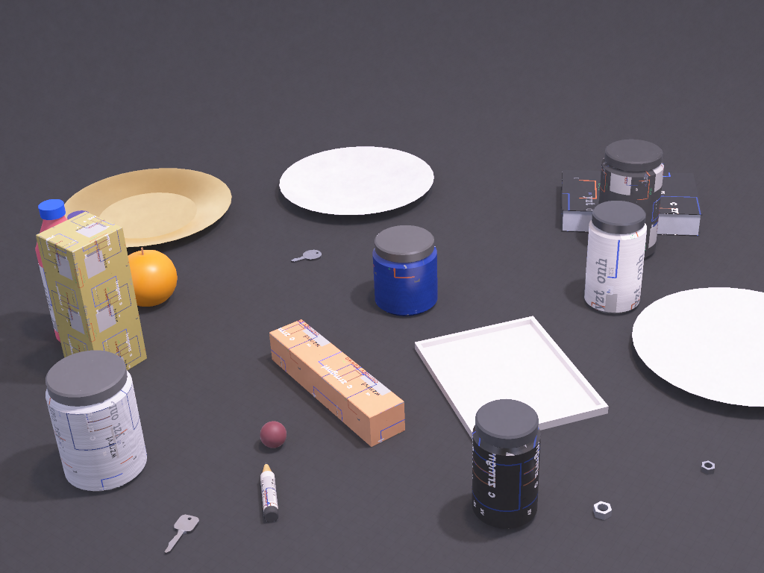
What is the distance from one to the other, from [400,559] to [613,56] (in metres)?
1.43

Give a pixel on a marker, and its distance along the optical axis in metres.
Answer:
(268,495), 1.119 metres

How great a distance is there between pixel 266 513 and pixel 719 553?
0.44m

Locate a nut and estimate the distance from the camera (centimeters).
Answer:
(602, 507), 110.0 centimeters

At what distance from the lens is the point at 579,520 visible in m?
1.09

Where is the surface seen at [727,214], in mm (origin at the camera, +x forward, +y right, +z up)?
(1618, 509, 106)

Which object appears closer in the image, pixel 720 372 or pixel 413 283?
pixel 720 372

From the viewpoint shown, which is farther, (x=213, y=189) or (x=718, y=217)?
(x=213, y=189)

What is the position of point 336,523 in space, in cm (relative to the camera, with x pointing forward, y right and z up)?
(110.1, -4.5, -23.8)

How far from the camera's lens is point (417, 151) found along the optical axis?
1849 mm

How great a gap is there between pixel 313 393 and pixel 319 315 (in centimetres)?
17.3

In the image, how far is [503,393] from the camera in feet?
4.16

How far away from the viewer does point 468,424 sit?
47.66 inches

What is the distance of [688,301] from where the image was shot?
4.580 feet

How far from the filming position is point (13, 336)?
55.71 inches

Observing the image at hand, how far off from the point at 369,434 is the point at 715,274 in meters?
0.57

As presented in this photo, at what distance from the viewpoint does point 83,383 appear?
110.4 cm

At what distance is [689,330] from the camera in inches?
53.52

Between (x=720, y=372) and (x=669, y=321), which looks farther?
(x=669, y=321)
